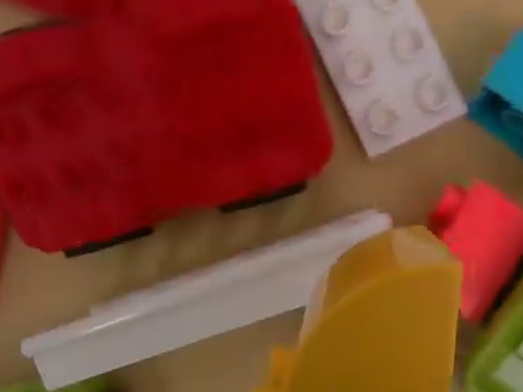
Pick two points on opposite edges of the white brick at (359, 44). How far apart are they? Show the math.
Actual size ≈ 3.3 cm
Edges: (323, 62), (424, 14)
Apparent size = √((424 − 323)² + (62 − 14)²) = 112 px
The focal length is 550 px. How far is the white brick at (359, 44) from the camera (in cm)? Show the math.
Depth = focal length × actual size / apparent size = 550 × 3.3 / 112 = 16.2 cm
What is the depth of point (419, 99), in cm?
16.4
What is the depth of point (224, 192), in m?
0.150
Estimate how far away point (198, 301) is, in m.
0.151
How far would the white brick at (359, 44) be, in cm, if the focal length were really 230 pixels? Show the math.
Depth = focal length × actual size / apparent size = 230 × 3.3 / 112 = 6.8 cm
